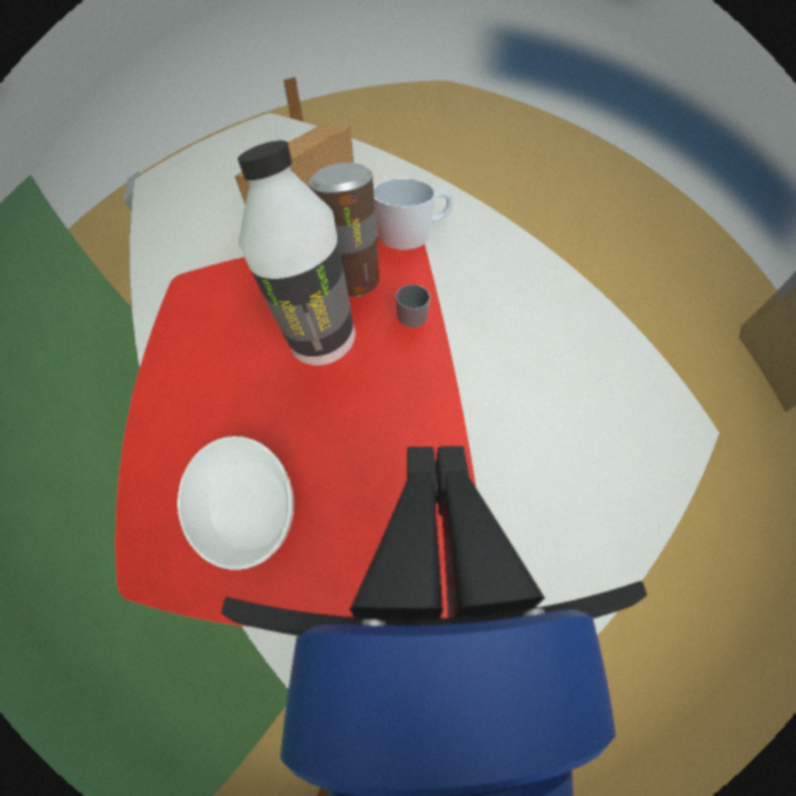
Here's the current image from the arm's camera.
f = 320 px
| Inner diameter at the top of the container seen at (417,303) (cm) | 3.0 |
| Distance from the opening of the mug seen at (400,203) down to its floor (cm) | 5.8 |
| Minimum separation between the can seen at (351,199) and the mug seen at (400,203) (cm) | 4.2 |
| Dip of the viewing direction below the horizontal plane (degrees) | 66 |
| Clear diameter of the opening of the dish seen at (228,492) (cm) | 9.9 |
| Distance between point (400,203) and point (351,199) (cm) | 17.9 |
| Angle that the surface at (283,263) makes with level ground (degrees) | 90 |
